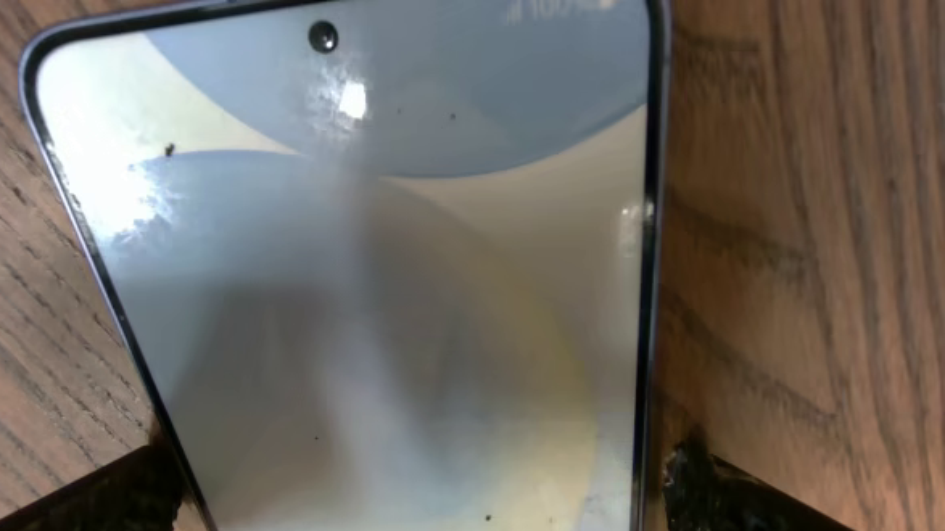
Query: Before approaching the slim rectangular phone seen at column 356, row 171, how far must I move horizontally and vertically to be lined up? Write numbers in words.
Result: Left by zero inches, then up by two inches.
